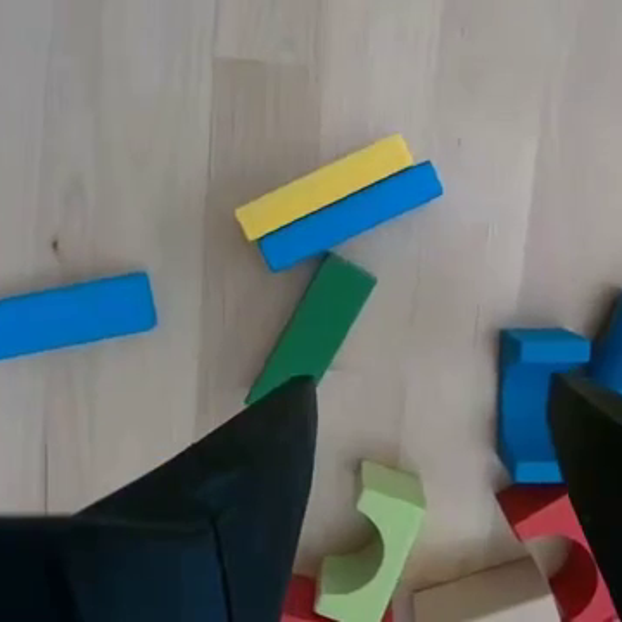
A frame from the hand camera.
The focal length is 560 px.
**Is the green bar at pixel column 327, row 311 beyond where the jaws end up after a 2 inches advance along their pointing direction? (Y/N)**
Y

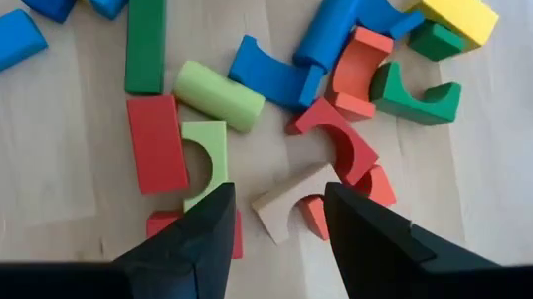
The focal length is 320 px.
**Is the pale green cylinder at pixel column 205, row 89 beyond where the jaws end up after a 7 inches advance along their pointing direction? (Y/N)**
N

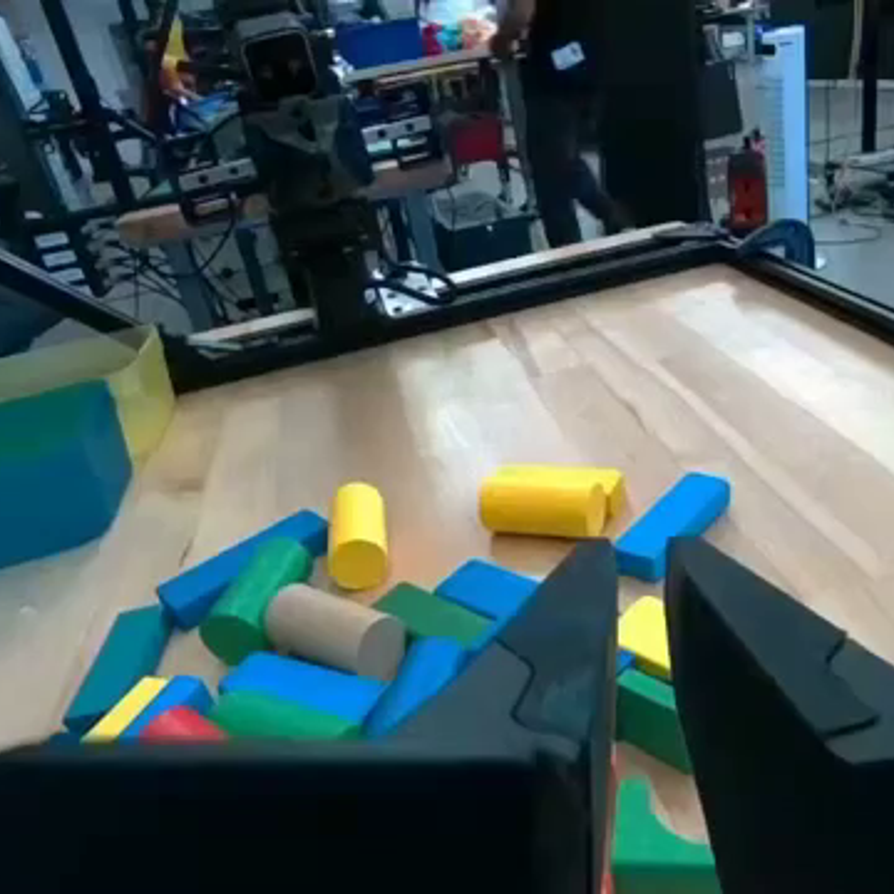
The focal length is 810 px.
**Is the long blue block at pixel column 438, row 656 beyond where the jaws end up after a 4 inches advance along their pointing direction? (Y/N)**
Y

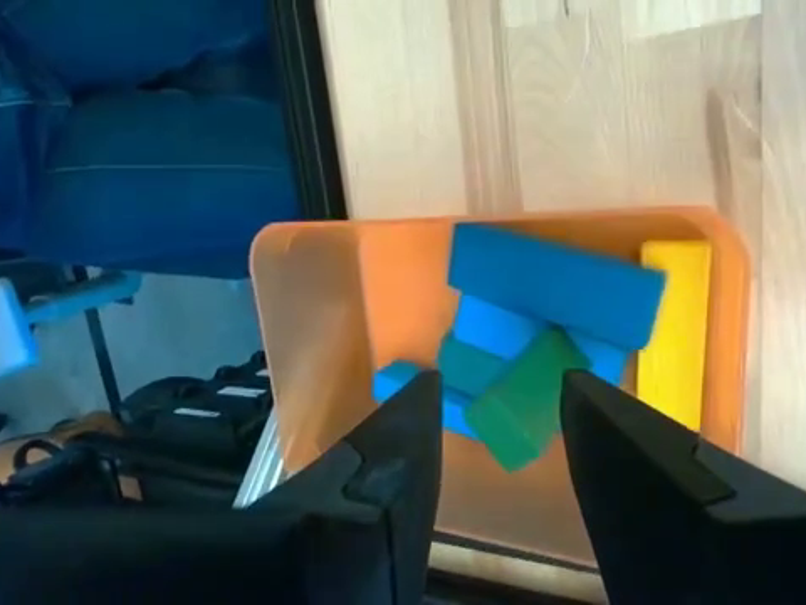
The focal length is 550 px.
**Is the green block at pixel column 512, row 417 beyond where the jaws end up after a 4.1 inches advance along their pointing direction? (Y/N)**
N

